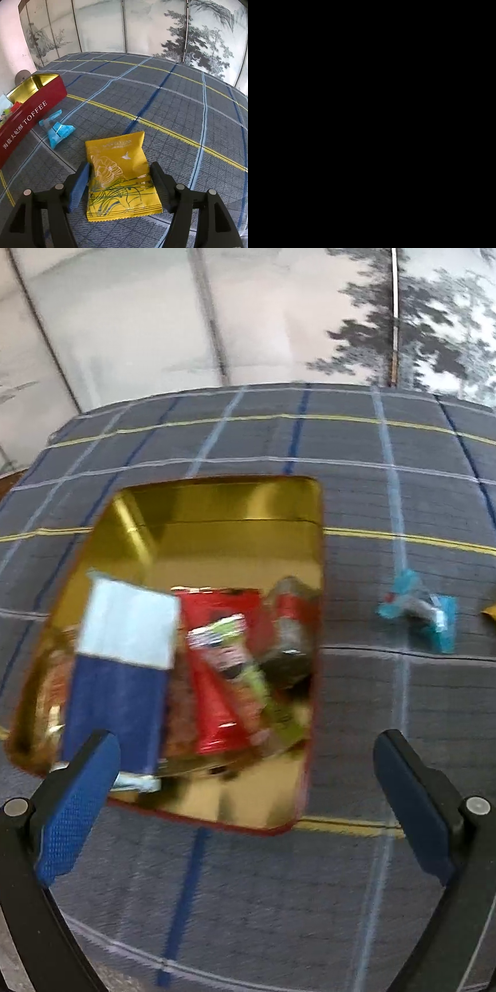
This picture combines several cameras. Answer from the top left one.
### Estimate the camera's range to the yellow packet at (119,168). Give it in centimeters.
about 10.6 cm

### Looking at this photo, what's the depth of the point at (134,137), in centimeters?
about 13.1 cm

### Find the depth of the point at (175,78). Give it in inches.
about 10.5 in

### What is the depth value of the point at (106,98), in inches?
about 8.3 in

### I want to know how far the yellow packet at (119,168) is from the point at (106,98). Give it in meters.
about 0.142 m

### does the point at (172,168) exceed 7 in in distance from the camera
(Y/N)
N

